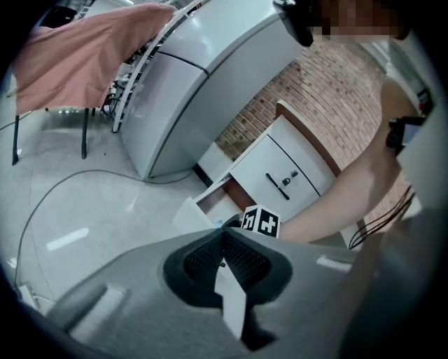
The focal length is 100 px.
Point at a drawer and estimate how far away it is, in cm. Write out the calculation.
Position in the image: (267, 157)
Opposite edges: (254, 201), (295, 163)
Span in pixels = sqrt((295 - 254)^2 + (201 - 163)^2) = 56 px
True span ≈ 19.4 cm
Depth = focal length * true span / span in pixels = 100 * 19.4 / 56 = 34.6 cm
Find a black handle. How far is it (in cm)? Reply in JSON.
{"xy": [287, 197], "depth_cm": 32.4}
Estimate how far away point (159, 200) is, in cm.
61.5
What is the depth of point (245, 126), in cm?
87.4
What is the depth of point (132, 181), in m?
0.539
